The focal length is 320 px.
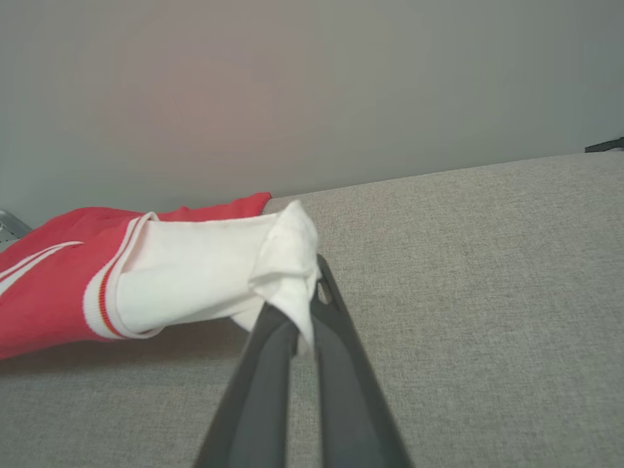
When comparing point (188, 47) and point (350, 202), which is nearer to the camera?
point (350, 202)

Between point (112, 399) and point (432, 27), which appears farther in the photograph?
point (432, 27)

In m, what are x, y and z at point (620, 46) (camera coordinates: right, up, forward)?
(0.341, 0.207, 0.350)

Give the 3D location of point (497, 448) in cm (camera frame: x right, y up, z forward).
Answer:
(8.7, -10.0, 15.1)

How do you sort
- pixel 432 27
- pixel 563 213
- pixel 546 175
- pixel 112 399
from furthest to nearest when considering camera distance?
1. pixel 432 27
2. pixel 546 175
3. pixel 563 213
4. pixel 112 399

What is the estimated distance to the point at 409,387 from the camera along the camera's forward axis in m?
0.17

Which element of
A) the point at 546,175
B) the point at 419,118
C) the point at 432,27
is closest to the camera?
the point at 546,175

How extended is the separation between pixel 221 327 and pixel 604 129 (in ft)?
1.79

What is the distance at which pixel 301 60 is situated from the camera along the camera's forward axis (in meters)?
0.38

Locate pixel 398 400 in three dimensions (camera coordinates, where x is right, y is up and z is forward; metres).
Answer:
(0.046, -0.087, 0.170)

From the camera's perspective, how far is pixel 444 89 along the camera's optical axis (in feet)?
1.31

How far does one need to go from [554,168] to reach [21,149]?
74.0cm

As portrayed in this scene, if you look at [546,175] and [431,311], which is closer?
[431,311]

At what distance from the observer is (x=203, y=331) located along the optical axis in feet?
0.71

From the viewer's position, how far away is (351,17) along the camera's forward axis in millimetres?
338

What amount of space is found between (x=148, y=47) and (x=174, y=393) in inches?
15.16

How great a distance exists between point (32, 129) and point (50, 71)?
13.5cm

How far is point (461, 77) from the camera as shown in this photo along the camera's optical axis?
387 millimetres

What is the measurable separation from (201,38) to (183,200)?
29.8cm

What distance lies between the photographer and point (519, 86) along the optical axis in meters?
0.39

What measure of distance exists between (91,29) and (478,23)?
1.433 ft

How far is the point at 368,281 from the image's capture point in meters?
0.22

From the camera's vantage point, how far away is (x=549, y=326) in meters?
0.18
